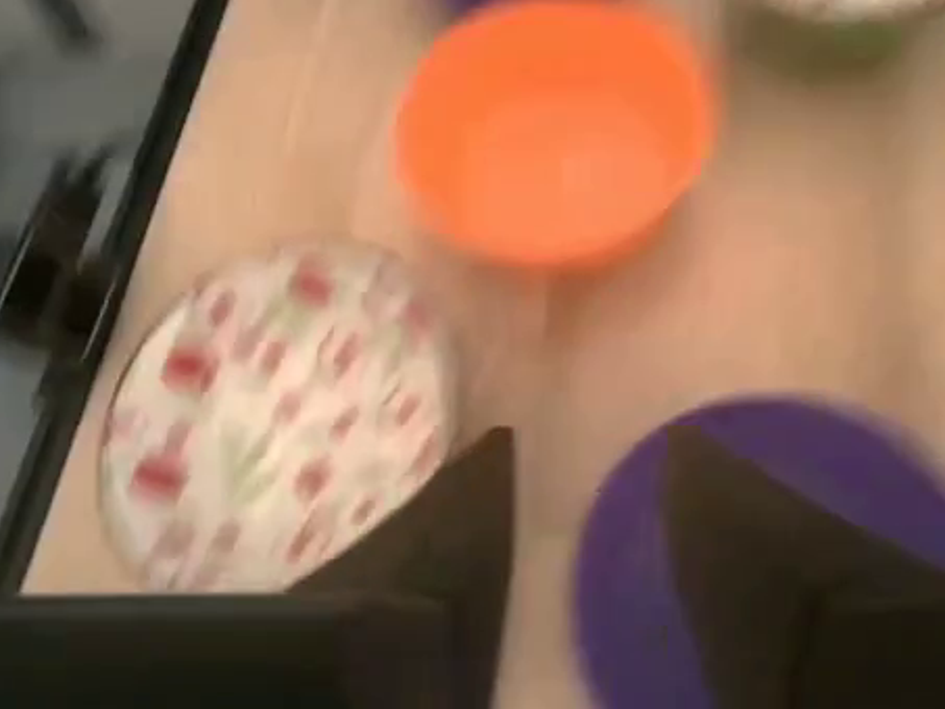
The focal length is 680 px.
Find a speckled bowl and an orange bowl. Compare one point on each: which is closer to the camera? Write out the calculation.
Speckled bowl: at (274, 418), depth ~ 24.6 cm
Orange bowl: at (555, 126), depth ~ 29.5 cm
Depths: 24.6 < 29.5
Answer: speckled bowl
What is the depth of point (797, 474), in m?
0.191
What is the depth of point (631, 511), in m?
0.195
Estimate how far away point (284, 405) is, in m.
0.247
